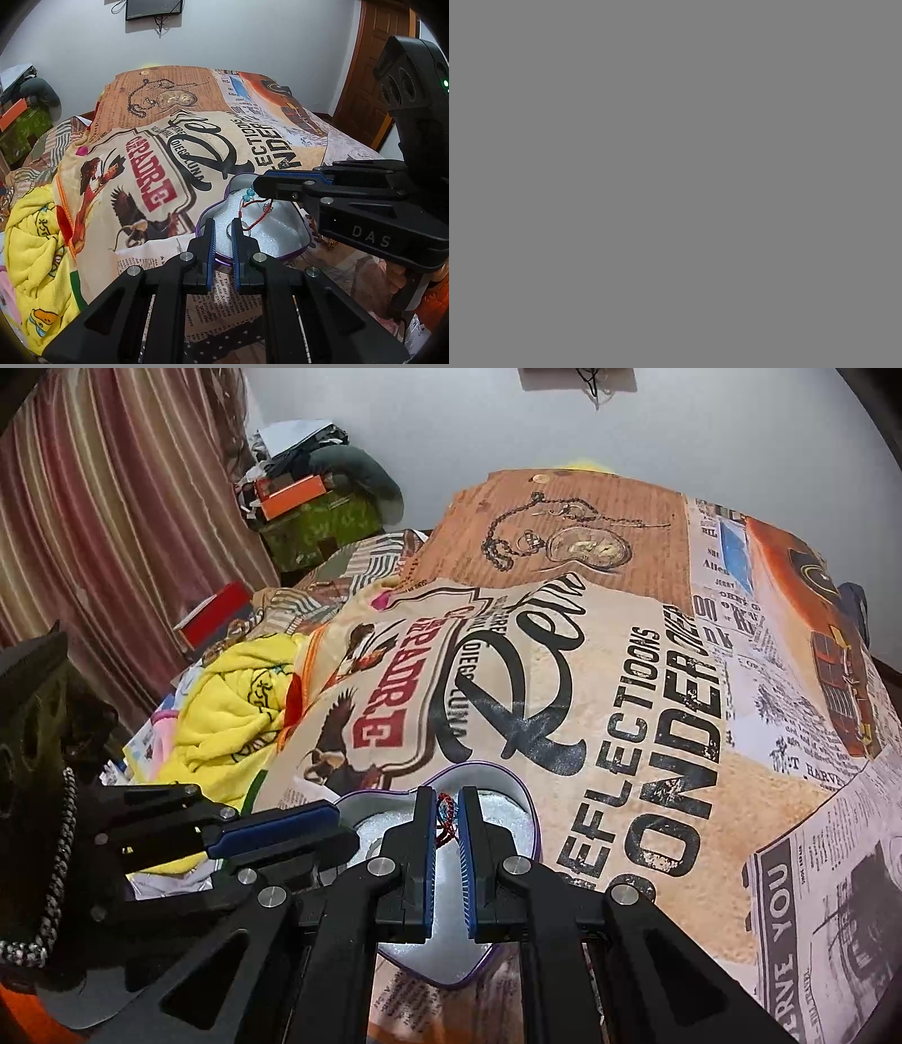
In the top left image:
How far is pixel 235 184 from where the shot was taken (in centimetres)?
17.8

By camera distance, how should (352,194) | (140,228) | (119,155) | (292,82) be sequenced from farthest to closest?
1. (292,82)
2. (119,155)
3. (140,228)
4. (352,194)

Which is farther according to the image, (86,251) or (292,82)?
(292,82)

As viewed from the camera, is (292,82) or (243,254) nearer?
(243,254)

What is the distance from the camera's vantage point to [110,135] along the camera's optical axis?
1.116ft

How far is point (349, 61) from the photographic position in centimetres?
126.9

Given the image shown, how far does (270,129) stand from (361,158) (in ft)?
0.773

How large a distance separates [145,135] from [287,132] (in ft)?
0.960

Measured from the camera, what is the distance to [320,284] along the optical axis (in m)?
0.055

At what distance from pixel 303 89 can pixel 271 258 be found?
6.520ft

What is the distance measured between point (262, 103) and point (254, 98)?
0.040 m

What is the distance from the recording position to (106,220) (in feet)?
0.558

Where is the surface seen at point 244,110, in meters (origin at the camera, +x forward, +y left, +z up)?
(0.483, -0.057, 0.208)

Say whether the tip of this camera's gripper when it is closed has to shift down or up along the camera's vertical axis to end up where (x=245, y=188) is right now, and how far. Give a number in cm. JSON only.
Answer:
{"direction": "up", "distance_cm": 2.6}

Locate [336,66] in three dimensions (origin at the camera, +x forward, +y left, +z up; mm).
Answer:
(1386, -1305, 1349)

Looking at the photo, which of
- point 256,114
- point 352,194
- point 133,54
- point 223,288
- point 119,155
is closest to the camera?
point 352,194

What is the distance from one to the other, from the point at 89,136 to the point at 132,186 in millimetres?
311

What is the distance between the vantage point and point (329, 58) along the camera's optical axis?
1.290 m

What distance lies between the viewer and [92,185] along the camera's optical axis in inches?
8.57

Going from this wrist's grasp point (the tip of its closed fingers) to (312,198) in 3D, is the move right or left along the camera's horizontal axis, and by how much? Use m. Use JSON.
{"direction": "right", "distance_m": 0.051}

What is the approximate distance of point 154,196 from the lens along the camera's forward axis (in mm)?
179

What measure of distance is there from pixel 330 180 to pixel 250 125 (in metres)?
0.212

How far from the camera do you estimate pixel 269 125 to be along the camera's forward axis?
321 mm

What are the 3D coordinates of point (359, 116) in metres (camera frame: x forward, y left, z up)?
(1.438, -1.540, 0.745)

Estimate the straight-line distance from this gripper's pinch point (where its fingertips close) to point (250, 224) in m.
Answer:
0.034

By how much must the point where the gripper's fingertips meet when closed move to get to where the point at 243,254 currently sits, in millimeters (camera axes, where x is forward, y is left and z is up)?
(-47, -9, -4)
